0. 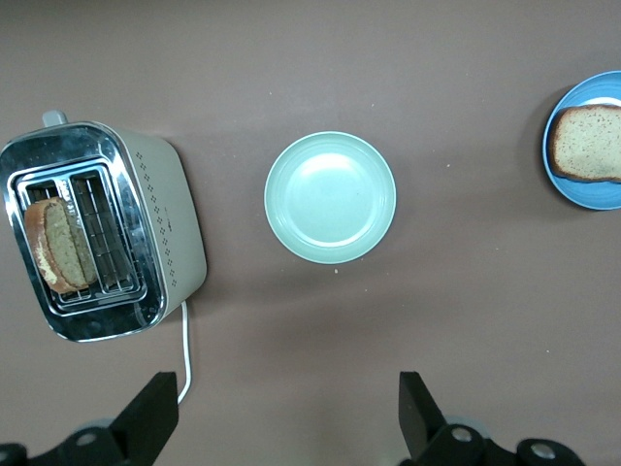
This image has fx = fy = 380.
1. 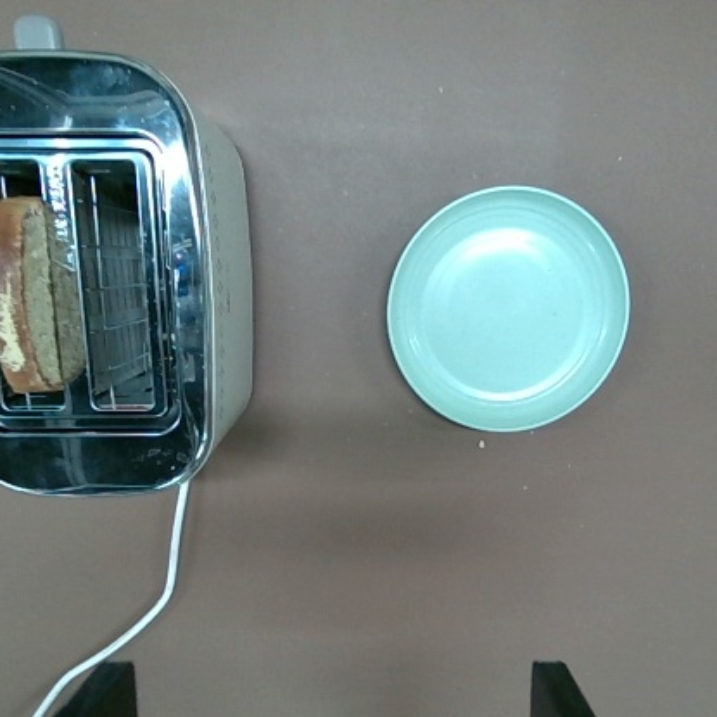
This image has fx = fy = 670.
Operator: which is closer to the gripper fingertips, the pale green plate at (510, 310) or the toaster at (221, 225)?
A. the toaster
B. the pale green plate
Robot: A
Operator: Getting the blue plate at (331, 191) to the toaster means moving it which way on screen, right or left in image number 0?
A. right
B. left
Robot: B
